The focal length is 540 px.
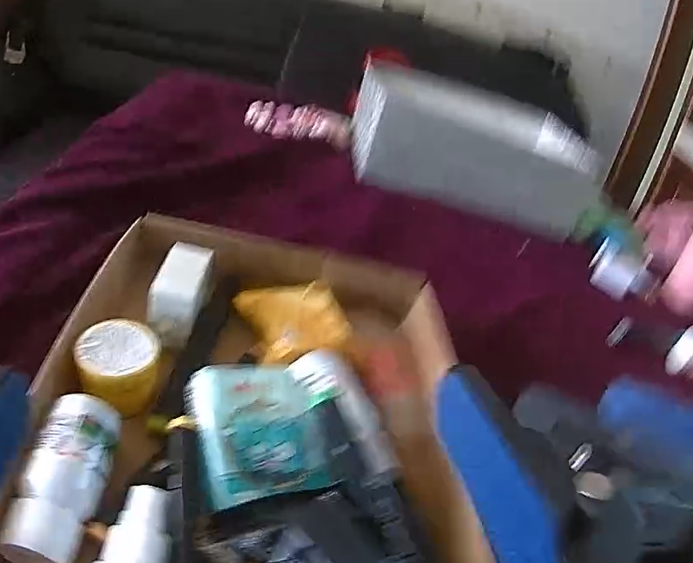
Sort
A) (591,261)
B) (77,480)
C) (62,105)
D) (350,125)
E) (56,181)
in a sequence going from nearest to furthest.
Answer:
(77,480)
(56,181)
(591,261)
(350,125)
(62,105)

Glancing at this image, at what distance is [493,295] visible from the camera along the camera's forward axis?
0.448m

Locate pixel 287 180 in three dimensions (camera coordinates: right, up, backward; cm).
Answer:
(-5.5, 9.6, -49.6)

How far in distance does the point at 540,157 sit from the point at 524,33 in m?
1.369

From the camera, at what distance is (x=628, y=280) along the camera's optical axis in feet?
1.821

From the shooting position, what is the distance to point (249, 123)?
23.52 inches

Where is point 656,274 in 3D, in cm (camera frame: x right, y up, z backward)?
(41.7, -0.1, -62.3)

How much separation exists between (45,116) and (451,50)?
1209 millimetres

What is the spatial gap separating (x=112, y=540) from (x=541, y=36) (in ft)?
6.355

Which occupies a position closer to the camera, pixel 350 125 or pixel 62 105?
pixel 350 125

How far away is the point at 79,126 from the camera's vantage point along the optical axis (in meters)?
1.248

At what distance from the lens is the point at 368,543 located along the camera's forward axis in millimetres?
181

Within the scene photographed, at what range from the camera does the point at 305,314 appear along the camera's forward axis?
300 mm

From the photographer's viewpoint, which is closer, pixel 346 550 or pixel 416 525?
pixel 346 550

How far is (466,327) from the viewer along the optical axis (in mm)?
396

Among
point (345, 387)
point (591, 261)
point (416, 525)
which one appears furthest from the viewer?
point (591, 261)

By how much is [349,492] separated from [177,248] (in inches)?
6.35

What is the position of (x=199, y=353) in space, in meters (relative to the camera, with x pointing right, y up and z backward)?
(-0.075, -0.038, -0.266)

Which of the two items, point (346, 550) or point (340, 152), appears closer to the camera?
point (346, 550)

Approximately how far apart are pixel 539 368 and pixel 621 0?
1831 mm

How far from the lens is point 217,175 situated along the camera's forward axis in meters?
0.446

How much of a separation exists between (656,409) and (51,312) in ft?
0.963

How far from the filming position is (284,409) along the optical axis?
234 millimetres
